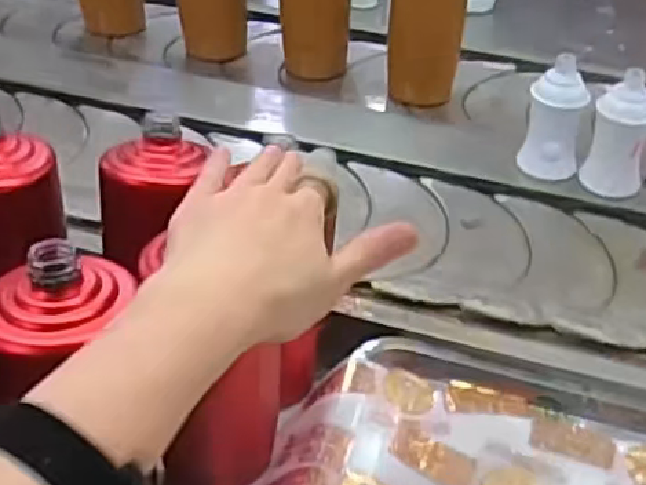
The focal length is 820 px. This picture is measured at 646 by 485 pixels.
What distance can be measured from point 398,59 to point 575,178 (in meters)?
0.267

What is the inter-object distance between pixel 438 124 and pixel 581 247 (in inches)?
10.47

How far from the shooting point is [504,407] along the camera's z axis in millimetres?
598

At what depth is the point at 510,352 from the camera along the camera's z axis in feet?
2.079

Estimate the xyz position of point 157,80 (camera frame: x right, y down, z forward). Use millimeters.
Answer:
(-184, -182, 930)

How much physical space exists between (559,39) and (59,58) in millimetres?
707

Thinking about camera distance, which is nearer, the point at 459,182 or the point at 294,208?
the point at 294,208

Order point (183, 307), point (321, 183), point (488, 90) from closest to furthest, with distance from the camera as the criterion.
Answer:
point (183, 307), point (321, 183), point (488, 90)

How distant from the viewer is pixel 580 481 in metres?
0.555

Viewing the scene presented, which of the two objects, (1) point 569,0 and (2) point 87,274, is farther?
(1) point 569,0

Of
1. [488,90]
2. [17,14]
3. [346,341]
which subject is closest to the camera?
[346,341]

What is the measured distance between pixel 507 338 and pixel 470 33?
70.1 centimetres

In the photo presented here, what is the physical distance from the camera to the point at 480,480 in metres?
0.550

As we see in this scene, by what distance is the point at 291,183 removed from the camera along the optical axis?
46.0 cm

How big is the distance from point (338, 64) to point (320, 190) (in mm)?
569

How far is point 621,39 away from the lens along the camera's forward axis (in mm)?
1186

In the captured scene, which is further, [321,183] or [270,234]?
[321,183]

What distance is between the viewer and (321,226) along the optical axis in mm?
442

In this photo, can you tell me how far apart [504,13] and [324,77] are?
45.4 centimetres

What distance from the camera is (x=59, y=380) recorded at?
1.043 ft

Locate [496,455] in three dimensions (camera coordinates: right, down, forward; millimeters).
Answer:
(121, 148, 566)

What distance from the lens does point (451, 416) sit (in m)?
0.585

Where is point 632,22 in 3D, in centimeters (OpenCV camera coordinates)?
(48.1, -34.1, 122.5)
